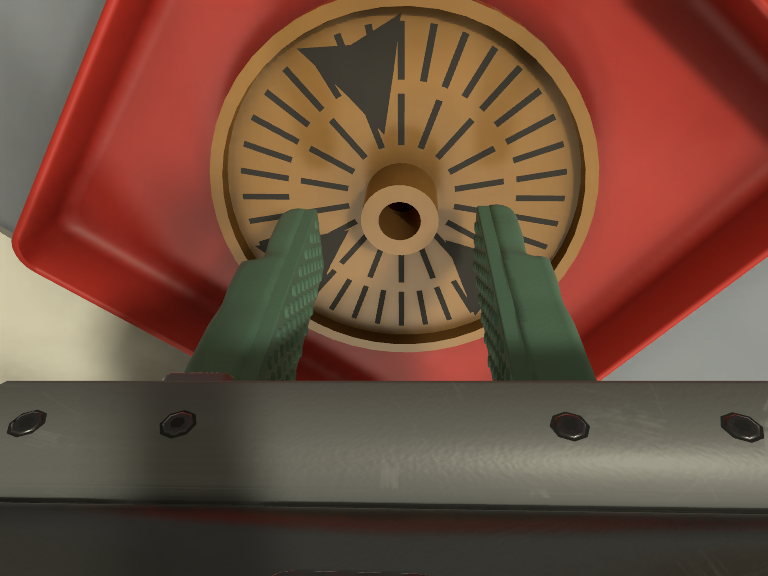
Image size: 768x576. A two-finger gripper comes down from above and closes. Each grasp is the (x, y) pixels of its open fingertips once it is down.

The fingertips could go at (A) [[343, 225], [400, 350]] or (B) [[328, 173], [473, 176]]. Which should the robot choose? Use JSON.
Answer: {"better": "B", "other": "slips"}

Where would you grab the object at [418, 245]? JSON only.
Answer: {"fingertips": [[329, 197], [470, 207]]}

